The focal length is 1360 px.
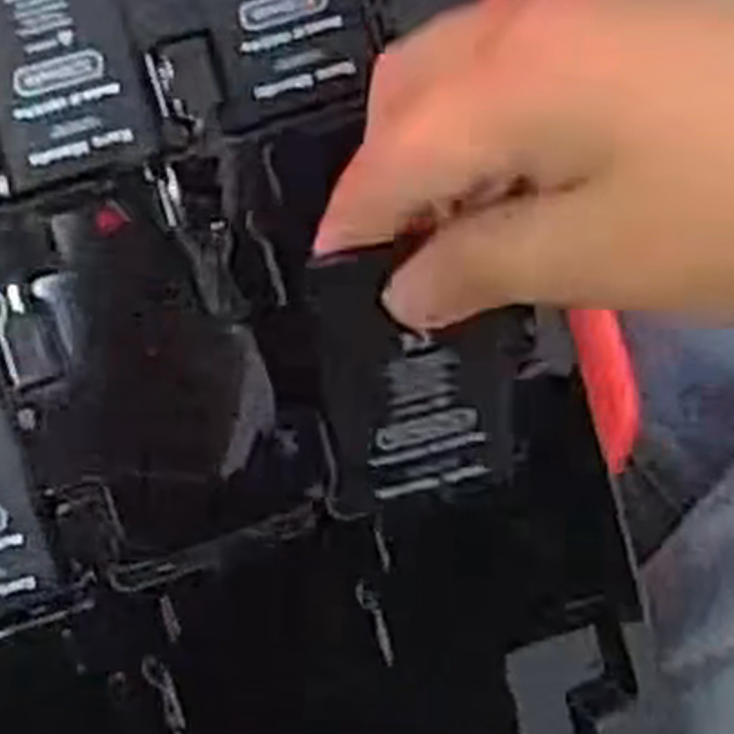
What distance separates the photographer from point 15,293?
1.166 ft

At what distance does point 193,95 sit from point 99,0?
1.37 inches

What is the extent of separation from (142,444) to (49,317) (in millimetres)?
43

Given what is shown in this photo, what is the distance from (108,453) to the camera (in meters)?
0.370

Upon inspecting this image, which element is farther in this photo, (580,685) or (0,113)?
(580,685)

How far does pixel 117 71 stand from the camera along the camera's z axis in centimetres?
35.2

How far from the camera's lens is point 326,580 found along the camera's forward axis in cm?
38.2

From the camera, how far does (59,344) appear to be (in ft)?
1.187

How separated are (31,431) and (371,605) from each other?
10.7 cm

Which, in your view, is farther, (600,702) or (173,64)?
(600,702)

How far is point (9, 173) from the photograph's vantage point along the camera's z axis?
0.349 m

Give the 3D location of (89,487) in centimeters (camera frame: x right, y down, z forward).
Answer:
(-7.6, 3.3, 37.0)

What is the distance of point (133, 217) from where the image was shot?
1.180 feet

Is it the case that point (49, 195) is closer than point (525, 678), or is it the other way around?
point (49, 195)

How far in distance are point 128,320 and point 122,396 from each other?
0.069ft

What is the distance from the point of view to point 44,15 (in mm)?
344

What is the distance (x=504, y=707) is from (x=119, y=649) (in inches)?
4.43

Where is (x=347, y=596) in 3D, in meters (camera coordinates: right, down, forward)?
(-0.006, 0.064, 0.384)

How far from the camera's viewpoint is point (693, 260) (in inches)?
8.97

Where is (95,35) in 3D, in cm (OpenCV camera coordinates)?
(-7.1, -8.7, 34.9)
